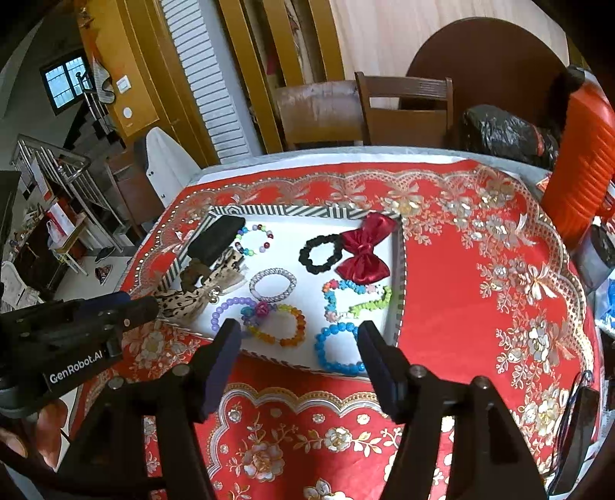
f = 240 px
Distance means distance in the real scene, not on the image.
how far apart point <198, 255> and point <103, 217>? ~233.4 centimeters
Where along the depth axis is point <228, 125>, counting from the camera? ~98.3 centimeters
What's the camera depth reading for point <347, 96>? ~75.2 centimeters
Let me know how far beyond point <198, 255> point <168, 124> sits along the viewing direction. ~53.2 centimeters
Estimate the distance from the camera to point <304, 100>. ~81.0 centimeters
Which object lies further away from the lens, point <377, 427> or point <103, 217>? point <103, 217>
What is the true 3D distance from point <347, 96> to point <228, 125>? ~58.3 centimeters
